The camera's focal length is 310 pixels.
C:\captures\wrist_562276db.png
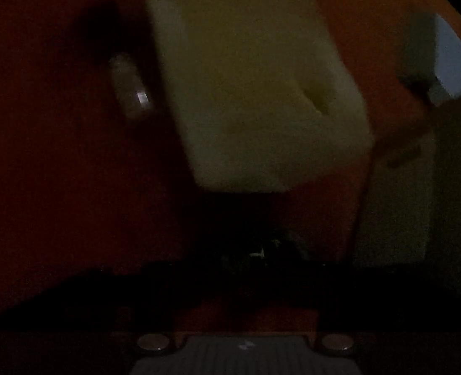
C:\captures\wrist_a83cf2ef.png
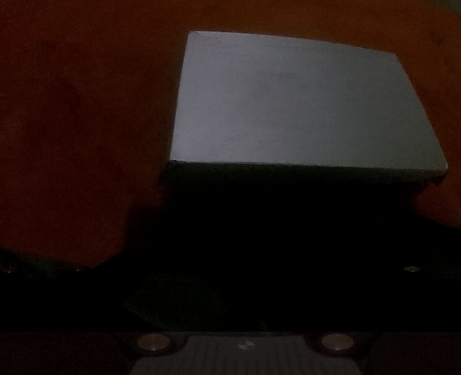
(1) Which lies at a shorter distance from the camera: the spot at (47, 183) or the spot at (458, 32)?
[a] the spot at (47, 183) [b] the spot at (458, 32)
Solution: a
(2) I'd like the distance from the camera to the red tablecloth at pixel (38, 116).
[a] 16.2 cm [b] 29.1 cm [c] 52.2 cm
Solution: c
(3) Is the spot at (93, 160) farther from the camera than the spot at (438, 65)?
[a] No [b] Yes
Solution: a
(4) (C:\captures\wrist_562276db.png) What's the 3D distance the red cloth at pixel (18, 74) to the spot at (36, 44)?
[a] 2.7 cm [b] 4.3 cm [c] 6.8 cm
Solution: a
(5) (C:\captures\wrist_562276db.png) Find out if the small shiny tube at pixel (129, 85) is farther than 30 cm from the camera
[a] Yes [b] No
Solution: b
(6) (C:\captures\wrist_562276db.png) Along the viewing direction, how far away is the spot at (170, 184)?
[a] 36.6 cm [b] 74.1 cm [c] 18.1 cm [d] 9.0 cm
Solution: c
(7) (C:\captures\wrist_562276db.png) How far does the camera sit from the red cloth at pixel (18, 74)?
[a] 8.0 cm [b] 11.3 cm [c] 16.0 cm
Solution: c
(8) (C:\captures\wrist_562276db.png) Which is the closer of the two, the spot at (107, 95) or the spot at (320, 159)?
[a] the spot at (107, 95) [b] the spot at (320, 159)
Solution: b
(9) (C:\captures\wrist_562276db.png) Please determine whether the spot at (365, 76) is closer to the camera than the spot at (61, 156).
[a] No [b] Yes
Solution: a
